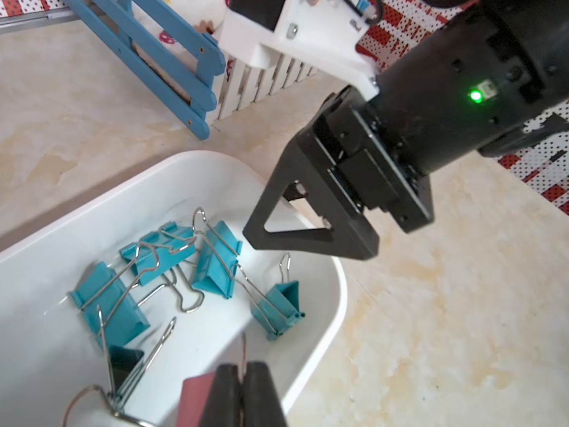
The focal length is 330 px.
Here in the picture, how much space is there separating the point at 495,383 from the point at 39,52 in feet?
1.810

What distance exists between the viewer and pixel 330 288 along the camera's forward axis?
23.9 cm

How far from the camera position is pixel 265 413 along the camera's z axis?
0.070m

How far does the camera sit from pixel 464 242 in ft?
1.368

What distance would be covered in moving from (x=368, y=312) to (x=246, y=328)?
117 millimetres

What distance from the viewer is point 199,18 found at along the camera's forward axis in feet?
1.283

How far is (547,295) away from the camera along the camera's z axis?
0.417 m

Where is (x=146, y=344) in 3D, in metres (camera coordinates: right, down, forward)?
(-0.097, 0.085, 0.224)

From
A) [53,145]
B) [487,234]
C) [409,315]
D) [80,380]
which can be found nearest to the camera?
[80,380]

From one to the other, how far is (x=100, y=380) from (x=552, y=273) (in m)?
0.492

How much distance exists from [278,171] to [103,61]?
31.9 centimetres

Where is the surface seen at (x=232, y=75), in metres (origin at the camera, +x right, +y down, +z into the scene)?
(-0.056, -0.138, 0.341)

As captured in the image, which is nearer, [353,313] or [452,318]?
[353,313]

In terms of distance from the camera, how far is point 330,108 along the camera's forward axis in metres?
0.167

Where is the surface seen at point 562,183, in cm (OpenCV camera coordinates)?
(42.5, -4.6, 58.2)

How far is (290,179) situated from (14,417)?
20.3cm

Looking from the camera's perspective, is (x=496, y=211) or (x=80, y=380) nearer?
(x=80, y=380)

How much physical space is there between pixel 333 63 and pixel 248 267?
0.175 meters

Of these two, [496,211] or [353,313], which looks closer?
[353,313]

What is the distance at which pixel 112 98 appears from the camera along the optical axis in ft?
1.099

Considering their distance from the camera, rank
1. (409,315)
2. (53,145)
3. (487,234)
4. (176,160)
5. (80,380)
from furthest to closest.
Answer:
1. (487,234)
2. (409,315)
3. (53,145)
4. (176,160)
5. (80,380)

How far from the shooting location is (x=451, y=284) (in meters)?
0.372

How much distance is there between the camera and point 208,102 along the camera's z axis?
31.5 centimetres
